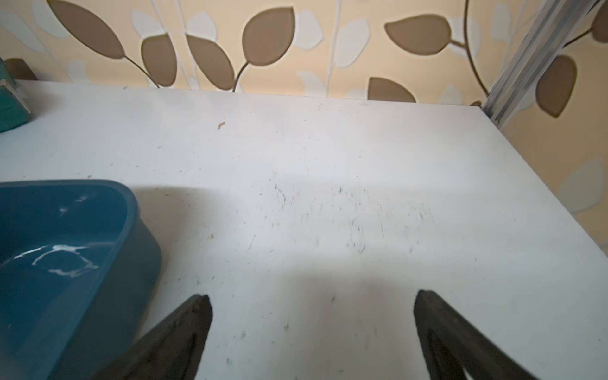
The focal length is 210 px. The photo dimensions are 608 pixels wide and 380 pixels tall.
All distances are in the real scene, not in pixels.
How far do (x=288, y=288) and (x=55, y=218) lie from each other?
0.684 ft

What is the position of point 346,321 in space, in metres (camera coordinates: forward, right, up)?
(0.167, 0.032, -0.098)

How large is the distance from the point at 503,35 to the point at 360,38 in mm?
235

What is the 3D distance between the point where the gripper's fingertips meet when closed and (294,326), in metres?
0.09

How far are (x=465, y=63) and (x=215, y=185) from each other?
462 mm

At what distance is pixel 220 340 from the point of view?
0.514 feet

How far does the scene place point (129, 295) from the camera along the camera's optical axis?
14.1 centimetres

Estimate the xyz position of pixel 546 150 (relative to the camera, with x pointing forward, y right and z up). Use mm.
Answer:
(344, 387, 54)

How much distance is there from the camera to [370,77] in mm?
406

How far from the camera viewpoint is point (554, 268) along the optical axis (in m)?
0.20

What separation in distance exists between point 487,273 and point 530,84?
0.38m

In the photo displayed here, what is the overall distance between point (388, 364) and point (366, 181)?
171 millimetres

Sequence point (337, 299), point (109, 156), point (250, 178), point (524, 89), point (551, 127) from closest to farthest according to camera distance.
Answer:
point (337, 299), point (250, 178), point (109, 156), point (551, 127), point (524, 89)

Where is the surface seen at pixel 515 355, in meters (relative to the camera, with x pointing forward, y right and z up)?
(0.154, 0.151, -0.114)

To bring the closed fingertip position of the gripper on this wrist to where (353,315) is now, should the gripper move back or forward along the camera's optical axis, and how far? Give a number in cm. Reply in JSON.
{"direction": "forward", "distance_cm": 7.4}

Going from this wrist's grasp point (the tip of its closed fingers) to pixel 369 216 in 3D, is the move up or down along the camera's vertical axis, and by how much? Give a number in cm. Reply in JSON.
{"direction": "up", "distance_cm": 2.1}

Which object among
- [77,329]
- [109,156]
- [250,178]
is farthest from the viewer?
[109,156]

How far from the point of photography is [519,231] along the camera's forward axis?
8.76 inches

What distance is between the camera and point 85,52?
0.43 meters

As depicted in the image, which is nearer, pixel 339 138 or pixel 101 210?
pixel 101 210

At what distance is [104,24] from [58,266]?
16.97 inches

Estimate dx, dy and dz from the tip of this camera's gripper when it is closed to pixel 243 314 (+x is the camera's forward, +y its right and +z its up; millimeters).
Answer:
(73, -50, -43)

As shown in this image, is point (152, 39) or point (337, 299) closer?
point (337, 299)

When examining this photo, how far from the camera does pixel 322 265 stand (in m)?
0.20

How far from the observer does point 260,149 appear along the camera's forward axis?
12.03 inches

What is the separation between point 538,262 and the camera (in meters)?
0.20

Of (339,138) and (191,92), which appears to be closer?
(339,138)
